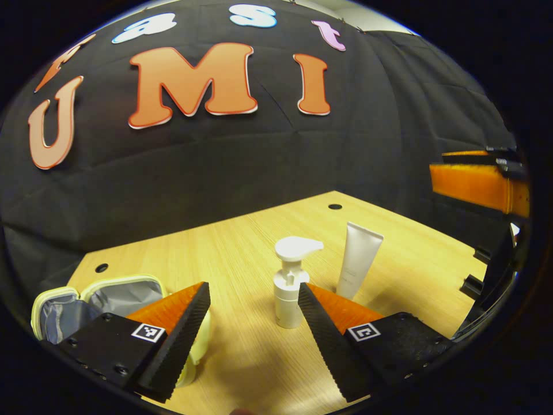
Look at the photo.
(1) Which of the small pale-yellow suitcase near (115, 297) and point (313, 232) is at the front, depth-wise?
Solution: the small pale-yellow suitcase near (115, 297)
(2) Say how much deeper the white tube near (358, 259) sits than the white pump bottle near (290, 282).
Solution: 52 mm
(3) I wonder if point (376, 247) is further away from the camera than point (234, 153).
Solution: no
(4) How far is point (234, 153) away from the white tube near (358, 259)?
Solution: 497 mm
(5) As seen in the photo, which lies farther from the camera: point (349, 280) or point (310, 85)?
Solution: point (310, 85)
